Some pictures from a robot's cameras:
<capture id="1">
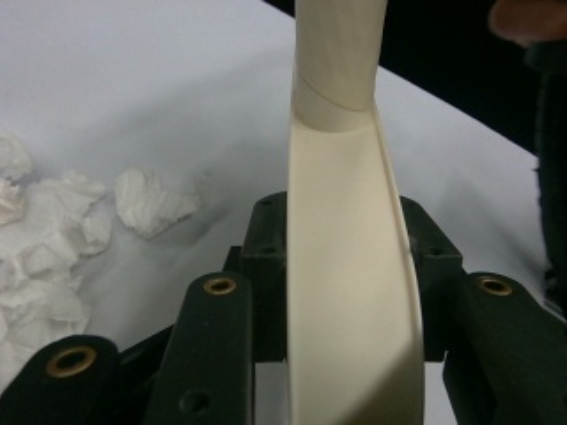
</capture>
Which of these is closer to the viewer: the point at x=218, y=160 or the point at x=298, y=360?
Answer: The nearer one is the point at x=298, y=360.
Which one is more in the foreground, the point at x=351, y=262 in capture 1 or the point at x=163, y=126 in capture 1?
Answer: The point at x=351, y=262 in capture 1 is in front.
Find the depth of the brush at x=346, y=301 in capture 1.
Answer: Looks like 7 cm.
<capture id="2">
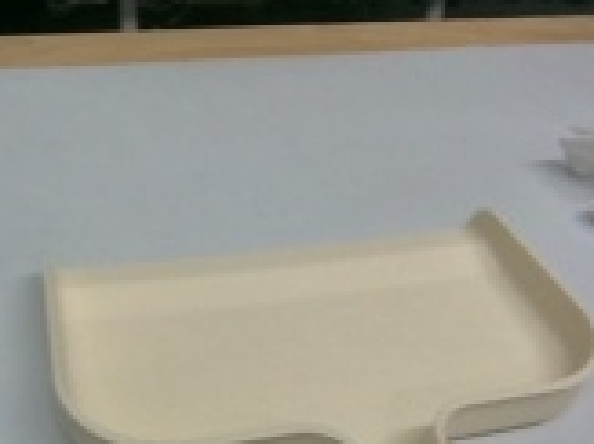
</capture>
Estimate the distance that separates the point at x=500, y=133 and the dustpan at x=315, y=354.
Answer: Just about 20 cm.
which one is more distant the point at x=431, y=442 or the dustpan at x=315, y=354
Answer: The dustpan at x=315, y=354 sits farther back.
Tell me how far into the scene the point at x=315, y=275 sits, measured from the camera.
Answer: Somewhere near 30 cm.
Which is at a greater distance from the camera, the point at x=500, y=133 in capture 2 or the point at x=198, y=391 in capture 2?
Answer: The point at x=500, y=133 in capture 2 is the farther one.
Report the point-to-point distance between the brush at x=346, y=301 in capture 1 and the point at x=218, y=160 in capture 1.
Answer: Roughly 19 cm.
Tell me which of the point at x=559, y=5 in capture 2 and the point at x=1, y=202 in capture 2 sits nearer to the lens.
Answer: Looks like the point at x=1, y=202 in capture 2.
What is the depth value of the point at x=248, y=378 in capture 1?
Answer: It's 5 cm away.
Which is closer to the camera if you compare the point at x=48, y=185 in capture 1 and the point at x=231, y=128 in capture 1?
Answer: The point at x=48, y=185 in capture 1 is in front.
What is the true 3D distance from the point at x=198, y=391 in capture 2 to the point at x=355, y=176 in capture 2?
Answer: About 15 cm.
